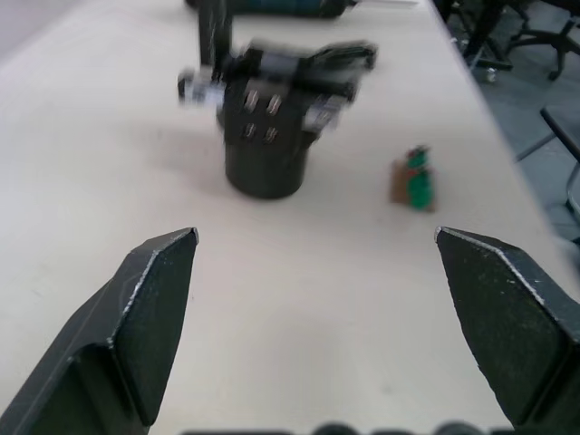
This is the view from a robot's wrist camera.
| pixel <398, 175> or pixel <529, 274> farther away | Pixel <398, 175>. |
| farthest of pixel <201, 101> and pixel <254, 212> | Pixel <254, 212>. |
| range to pixel <242, 202> | 206 mm. |
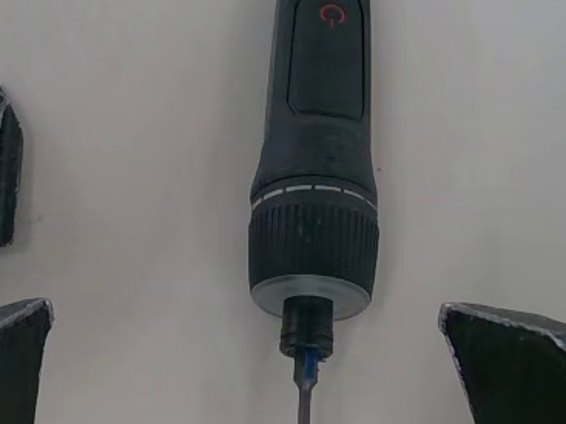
| pixel <412, 113> or pixel <333, 415> farther away | Pixel <412, 113>. |
| range to pixel <147, 287> | 182 mm. |
